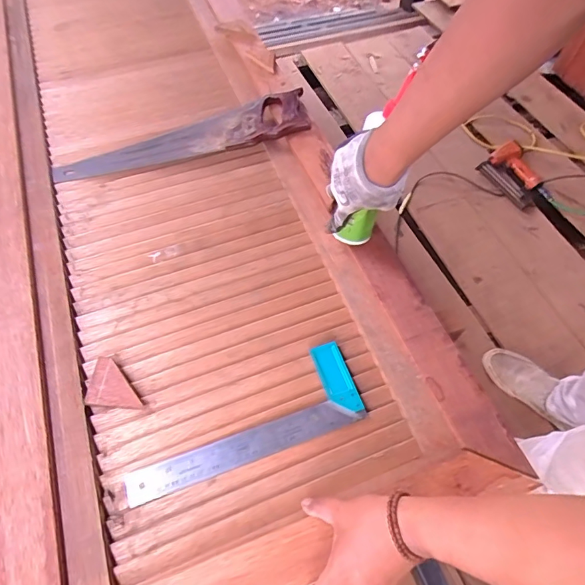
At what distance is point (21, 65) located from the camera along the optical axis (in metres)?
0.81

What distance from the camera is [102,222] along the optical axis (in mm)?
689

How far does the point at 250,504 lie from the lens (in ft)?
1.64

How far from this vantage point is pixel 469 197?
1403mm

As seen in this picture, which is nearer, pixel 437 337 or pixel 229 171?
pixel 437 337

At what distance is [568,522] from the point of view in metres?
0.30

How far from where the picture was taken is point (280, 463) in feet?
1.72

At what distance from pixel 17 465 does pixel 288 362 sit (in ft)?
1.12

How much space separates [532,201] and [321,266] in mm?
1076

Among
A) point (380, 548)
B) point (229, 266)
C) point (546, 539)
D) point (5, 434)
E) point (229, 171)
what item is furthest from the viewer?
point (229, 171)

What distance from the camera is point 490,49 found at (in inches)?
14.62

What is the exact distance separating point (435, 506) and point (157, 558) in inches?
12.07

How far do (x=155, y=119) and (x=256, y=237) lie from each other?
32.4 cm

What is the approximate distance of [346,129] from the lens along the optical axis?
1649 mm

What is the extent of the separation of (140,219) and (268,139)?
270mm

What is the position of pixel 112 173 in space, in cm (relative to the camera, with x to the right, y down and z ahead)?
(-30.9, -20.5, 72.9)

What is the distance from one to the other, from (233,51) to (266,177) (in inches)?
13.06

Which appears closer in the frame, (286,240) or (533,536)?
(533,536)

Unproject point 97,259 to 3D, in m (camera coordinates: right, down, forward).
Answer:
(-0.300, -0.051, 0.655)

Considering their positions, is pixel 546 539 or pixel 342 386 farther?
pixel 342 386

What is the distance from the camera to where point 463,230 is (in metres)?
1.36

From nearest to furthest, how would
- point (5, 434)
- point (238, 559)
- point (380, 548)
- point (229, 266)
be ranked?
point (380, 548) < point (238, 559) < point (5, 434) < point (229, 266)

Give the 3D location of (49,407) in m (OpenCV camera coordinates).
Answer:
(-0.304, 0.144, 0.532)
